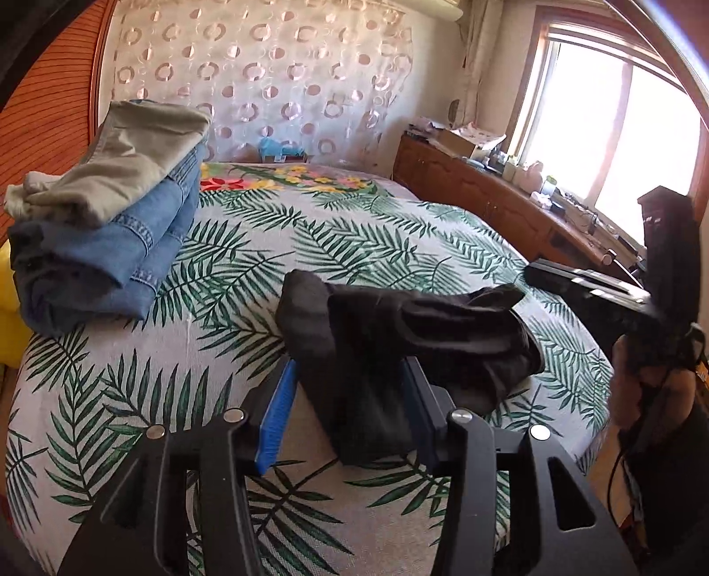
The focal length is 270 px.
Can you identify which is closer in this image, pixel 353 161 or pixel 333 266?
pixel 333 266

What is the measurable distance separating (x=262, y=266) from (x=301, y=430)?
157 mm

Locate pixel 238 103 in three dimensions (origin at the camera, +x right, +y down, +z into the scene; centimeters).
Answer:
(-74.8, -132.3, 141.5)

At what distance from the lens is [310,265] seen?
262mm

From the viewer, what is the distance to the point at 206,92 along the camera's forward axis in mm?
1259

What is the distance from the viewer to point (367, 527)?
0.108 m

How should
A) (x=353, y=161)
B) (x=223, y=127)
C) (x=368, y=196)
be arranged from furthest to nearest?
(x=353, y=161), (x=223, y=127), (x=368, y=196)

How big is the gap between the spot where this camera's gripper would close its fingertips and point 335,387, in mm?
29

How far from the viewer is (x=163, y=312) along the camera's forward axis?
0.588 feet

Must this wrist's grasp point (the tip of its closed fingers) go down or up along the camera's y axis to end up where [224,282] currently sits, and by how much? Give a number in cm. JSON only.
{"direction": "up", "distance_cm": 4.8}

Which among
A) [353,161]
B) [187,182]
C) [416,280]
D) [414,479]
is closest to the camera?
[414,479]

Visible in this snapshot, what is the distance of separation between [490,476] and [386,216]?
1.245 feet

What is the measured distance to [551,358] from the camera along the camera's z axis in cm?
24.0

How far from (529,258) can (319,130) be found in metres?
1.648

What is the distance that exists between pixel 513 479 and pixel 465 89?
2442 mm

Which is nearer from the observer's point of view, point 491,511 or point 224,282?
point 491,511

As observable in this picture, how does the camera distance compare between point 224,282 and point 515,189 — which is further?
point 515,189

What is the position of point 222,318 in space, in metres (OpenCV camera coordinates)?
(-0.095, 0.016, 0.192)

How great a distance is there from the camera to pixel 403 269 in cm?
29.3

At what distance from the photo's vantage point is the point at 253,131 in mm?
1602

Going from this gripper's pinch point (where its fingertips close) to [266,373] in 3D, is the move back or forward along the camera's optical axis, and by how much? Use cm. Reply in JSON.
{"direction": "forward", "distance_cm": 3.8}

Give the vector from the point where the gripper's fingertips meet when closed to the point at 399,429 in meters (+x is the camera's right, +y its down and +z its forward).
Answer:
(0.028, 0.036, 0.004)

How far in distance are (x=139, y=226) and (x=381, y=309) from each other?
183 millimetres

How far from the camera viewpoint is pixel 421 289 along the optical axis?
0.897 ft

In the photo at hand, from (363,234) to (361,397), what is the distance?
230 millimetres

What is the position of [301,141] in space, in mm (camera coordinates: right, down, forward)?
(-344, -1154, 1766)

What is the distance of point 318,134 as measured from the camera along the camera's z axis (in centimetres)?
176.8
